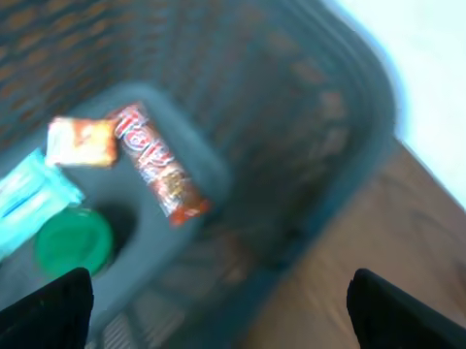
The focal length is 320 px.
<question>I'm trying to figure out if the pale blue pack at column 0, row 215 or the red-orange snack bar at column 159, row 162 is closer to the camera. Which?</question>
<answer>pale blue pack</answer>
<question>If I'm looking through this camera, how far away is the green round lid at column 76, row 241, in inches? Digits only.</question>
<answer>11.5</answer>
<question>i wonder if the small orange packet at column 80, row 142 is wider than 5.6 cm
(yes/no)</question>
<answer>Yes.</answer>
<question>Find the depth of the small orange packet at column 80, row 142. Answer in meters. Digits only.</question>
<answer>0.378</answer>
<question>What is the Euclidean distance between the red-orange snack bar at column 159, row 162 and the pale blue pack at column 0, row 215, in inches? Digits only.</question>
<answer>7.2</answer>
